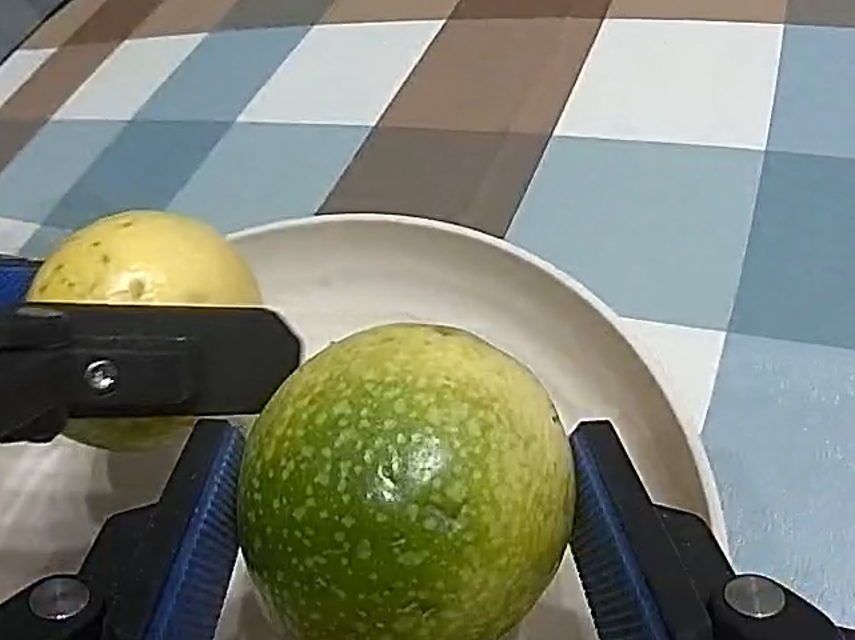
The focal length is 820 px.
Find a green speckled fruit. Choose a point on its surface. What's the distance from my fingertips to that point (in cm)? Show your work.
Where the fingertips would meet: at (409, 468), depth ≈ 12.9 cm
Green speckled fruit: at (403, 499), depth ≈ 9.8 cm
Forward = object depth − fingertip depth = 9.8 − 12.9 = -3.1 cm
Right of the fingertips ≈ -0.1 cm
Down from the fingertips ≈ -0.5 cm
Distance = √(forward² + right² + down²) = √((-3.1)² + (-0.1)² + (-0.5)²) = 3.1 cm
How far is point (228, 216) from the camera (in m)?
0.276
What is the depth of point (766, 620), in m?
0.069
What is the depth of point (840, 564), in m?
0.134
